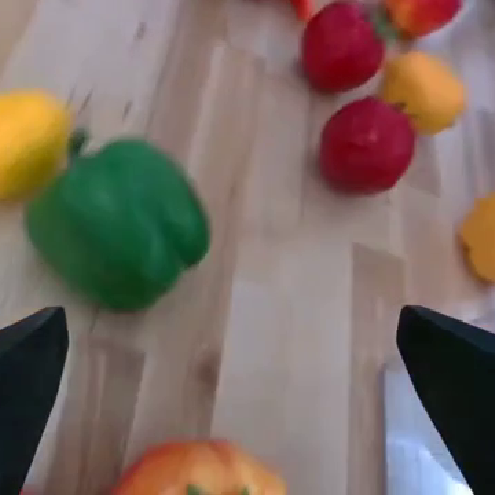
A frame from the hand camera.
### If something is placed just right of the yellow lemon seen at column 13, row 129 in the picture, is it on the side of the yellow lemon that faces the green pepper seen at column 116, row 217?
yes

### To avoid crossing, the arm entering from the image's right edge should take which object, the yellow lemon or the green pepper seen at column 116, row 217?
the green pepper

